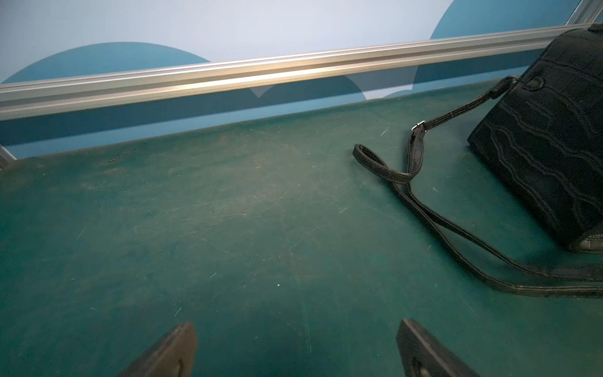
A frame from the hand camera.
[request] Which is farther from the spot the photo was taken from, the point at (229, 291) or the point at (409, 344)?
[reply] the point at (229, 291)
[request] Taking depth into account, what's the distance between the point at (261, 30) and the point at (409, 344), in cm?
[reply] approx. 39.5 cm
[request] Which is the more distant of the point at (225, 301) and the point at (261, 30)?
[reply] the point at (261, 30)
[request] Along the viewing direction, how far away is the point at (58, 36), in cm?
[reply] approx. 26.2 cm
